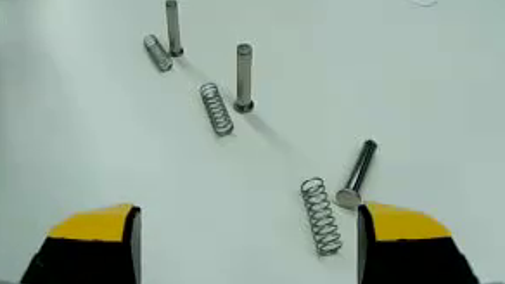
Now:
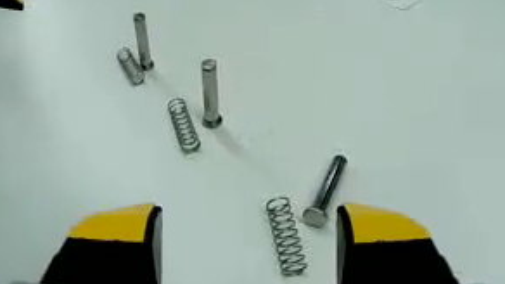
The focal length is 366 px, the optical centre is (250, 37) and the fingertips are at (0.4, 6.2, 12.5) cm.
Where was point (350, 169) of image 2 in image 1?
[379, 155]
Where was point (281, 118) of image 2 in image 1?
[310, 105]
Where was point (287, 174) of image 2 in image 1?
[319, 158]
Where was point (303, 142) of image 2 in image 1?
[333, 128]
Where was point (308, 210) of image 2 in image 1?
[342, 191]
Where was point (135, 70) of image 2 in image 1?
[163, 56]
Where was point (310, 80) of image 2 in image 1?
[337, 70]
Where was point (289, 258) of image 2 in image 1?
[324, 238]
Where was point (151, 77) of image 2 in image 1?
[179, 63]
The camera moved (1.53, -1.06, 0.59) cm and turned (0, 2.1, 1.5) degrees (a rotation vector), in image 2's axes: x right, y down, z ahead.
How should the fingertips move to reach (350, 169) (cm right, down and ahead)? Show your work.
Same point in image 1: (379, 155)
Lens distortion: noticeable, but triangulation still works here
Corrected for the turn = (379, 155) rotated by (0, -2.1, -1.5) degrees = (367, 150)
Shift in y = 150 − 169 = -19 px
Pixels from centre = 150 − 37 = 113 px
Depth = (focal length × move down − pixels from centre × move ahead) ÷ shift = (366 × (-1.06) − 113 × 0.59) ÷ (-19) = (-387.96 − 66.67) ÷ (-19) = -454.63 ÷ (-19) = 23.9 cm
Right of the camera ≈ 7.1 cm
Down from the camera ≈ 9.3 cm
From the fingertips = (right, down, depth) − fingertips = (7.1, 9.3, 23.9) − (0.4, 6.2, 12.5) = (6.7, 3.1, 11.4) cm
Would closing now pinch that exact spot? no
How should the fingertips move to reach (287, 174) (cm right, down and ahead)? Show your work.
Same point in image 1: (319, 158)
Lens distortion: small
Corrected for the turn = (319, 158) rotated by (0, -2.1, -1.5) degrees = (308, 156)
Shift in x = 308 − 287 = 21 px
Pixels from centre = 308 − 250 = 58 px
Depth = (focal length × move right − pixels from centre × move ahead) ÷ shift = (366 × 1.53 − 58 × 0.59) ÷ 21 = (559.98 − 34.22) ÷ 21 = 525.76 ÷ 21 = 25.0 cm
Right of the camera ≈ 2.7 cm
Down from the camera ≈ 9.8 cm
From the fingertips = (right, down, depth) − fingertips = (2.7, 9.8, 25.0) − (0.4, 6.2, 12.5) = (2.3, 3.6, 12.5) cm
Would closing now pinch that exact spot? no
